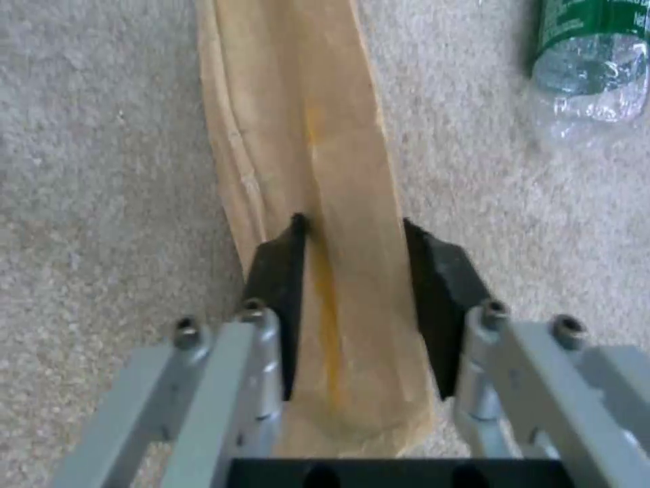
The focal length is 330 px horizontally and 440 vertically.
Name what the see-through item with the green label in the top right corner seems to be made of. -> Clear plastic
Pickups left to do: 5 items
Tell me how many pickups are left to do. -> There are 5 items left to pick up.
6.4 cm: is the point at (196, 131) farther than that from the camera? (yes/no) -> Yes
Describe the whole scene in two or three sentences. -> A gripper with black fingers and grey metal arms is positioned over a creased brown paper bag with an orange-yellow streak down it. The bag lies on a light speckled carpet. Part of a clear item with a green label is visible in the top right corner.
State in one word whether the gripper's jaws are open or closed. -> Open
